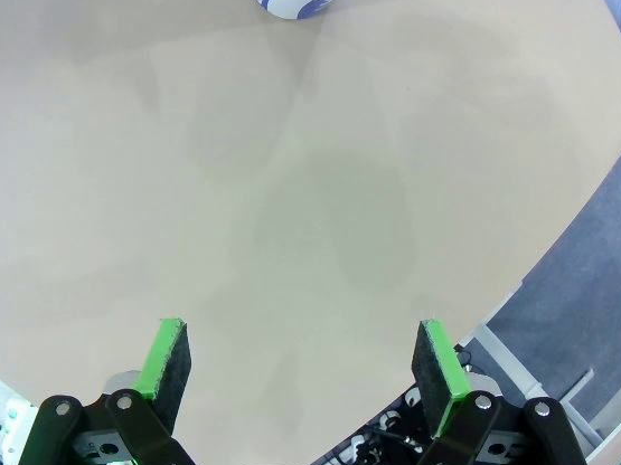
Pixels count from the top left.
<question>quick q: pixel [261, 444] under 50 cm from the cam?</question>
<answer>Yes</answer>
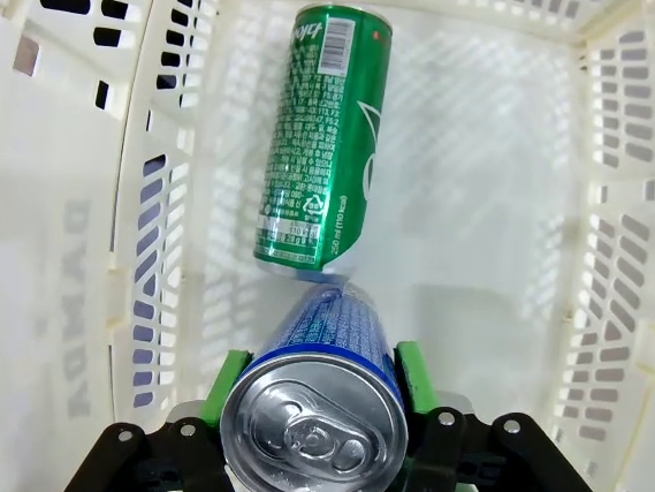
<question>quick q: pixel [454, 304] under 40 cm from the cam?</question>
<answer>Yes</answer>
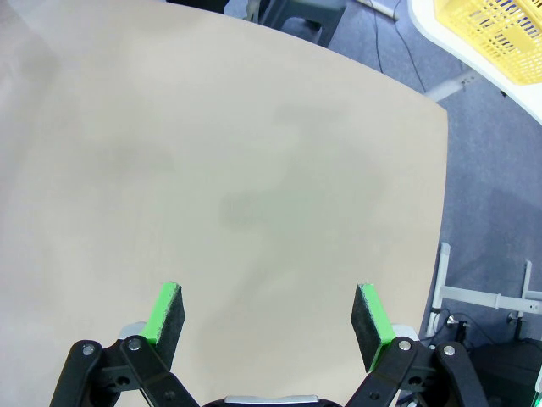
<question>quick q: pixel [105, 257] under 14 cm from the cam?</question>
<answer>No</answer>
